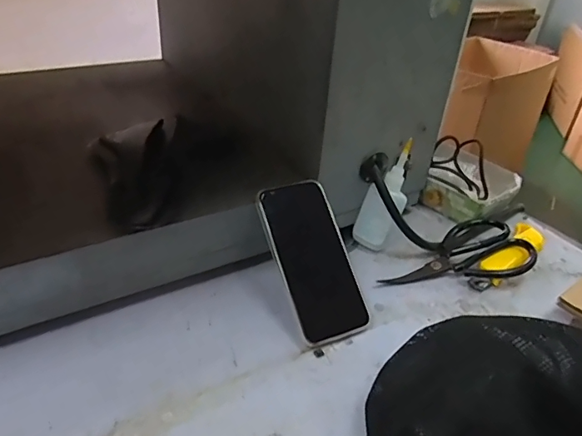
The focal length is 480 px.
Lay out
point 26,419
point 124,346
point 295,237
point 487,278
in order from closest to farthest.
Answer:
point 26,419 < point 124,346 < point 295,237 < point 487,278

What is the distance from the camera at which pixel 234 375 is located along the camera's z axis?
1.396 ft

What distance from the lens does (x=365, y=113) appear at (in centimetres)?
51.9

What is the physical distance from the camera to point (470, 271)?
0.547 metres

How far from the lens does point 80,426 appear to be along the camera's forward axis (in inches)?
14.86

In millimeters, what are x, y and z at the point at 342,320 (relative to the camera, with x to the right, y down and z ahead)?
(50, 101, 469)

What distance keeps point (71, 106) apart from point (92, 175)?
235mm

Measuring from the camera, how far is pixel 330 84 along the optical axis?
0.473m

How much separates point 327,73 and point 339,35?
3.7cm

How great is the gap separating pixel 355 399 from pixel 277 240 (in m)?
0.165

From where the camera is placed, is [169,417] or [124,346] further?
[124,346]

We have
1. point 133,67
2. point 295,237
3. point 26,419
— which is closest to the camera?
point 26,419

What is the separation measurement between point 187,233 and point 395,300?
23.2 cm

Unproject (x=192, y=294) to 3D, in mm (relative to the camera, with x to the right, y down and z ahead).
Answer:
(-103, 81, 505)

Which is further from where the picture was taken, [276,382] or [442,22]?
[442,22]

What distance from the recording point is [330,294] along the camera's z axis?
47.5 cm

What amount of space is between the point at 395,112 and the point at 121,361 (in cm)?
38.4

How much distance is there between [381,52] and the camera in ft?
1.574

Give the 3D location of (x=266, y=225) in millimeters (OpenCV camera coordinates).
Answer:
(-24, 7, 486)

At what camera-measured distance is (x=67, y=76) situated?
2.607ft

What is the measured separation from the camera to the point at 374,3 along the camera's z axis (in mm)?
439

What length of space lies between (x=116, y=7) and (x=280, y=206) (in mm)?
577
